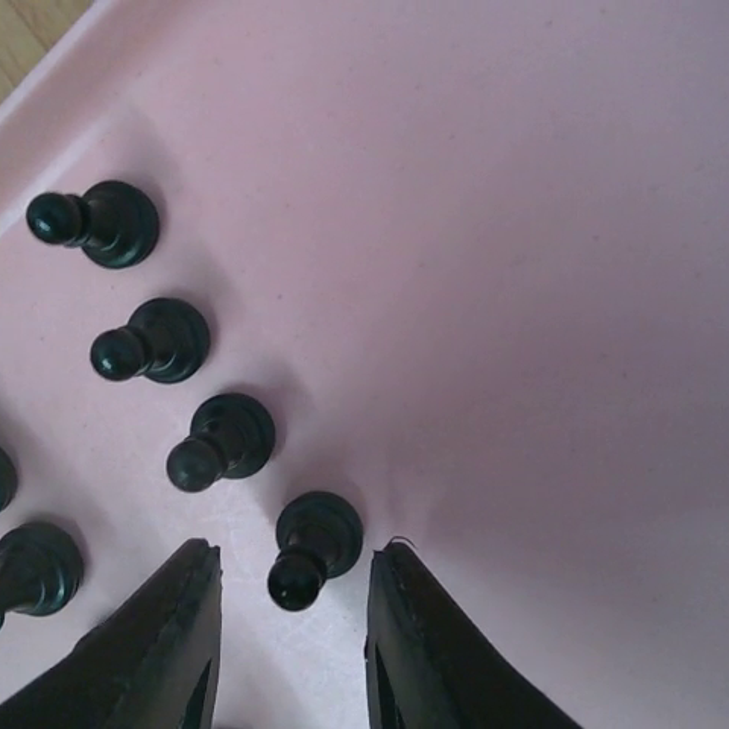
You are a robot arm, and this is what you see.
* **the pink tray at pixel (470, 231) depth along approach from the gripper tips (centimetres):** 2.3
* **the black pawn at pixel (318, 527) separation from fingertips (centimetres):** 0.9
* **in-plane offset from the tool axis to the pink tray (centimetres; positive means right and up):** [2.7, 5.0]
